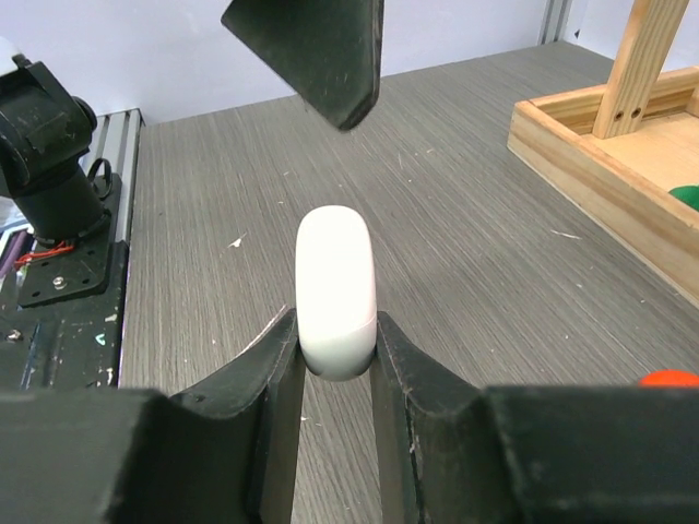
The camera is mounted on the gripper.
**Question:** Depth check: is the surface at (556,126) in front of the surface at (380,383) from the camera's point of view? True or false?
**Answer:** False.

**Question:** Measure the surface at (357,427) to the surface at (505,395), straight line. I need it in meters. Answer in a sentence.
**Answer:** The direct distance between the surface at (357,427) and the surface at (505,395) works out to 0.241 meters.

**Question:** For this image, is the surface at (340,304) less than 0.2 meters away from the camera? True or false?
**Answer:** True.

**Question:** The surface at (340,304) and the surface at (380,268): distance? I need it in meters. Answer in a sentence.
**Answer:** The distance from the surface at (340,304) to the surface at (380,268) is 0.253 meters.

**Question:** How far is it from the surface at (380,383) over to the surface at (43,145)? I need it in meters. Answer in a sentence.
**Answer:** Measured in 3D, the distance from the surface at (380,383) to the surface at (43,145) is 0.355 meters.

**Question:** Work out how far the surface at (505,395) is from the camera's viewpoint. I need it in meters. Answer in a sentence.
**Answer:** The z-distance from the camera to the surface at (505,395) is 0.034 meters.

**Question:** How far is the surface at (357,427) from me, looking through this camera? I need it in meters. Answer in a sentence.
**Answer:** The distance from the camera to the surface at (357,427) is 0.258 meters.

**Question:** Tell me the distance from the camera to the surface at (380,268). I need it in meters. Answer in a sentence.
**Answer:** The camera sees the surface at (380,268) at a depth of 0.357 meters.

